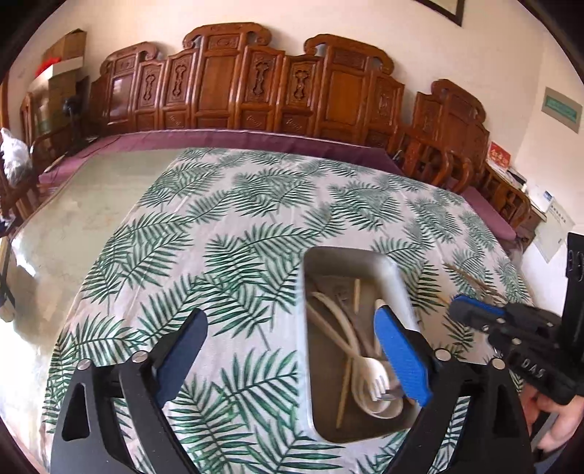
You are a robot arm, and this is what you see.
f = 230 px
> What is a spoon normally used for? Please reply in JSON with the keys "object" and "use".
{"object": "spoon", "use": "scooping, stirring and eating food"}
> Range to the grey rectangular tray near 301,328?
about 19.7 cm
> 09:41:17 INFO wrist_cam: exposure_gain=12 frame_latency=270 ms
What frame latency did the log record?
270 ms
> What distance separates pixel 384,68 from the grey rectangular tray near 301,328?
about 139.1 cm
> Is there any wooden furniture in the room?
Yes, there is.
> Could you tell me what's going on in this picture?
A robot gripper hovers over a table with a leaf-patterned cloth and a grey tray of utensils, with a carved wooden bench behind it.
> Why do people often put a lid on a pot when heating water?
A lid traps heat, so the water boils faster.
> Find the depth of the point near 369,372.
about 18.5 cm
